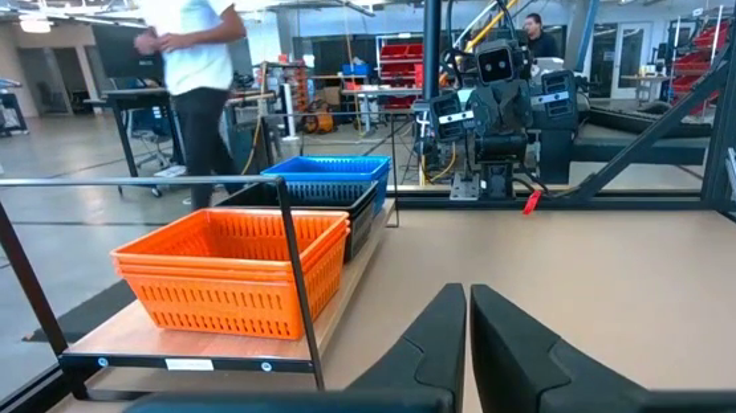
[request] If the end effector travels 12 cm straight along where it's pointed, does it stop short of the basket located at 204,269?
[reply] Yes.
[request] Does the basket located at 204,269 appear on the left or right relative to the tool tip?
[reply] Left.
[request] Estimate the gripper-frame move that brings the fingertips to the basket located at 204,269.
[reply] Left by 16.8 cm / down by 7.6 cm / forward by 17.5 cm.
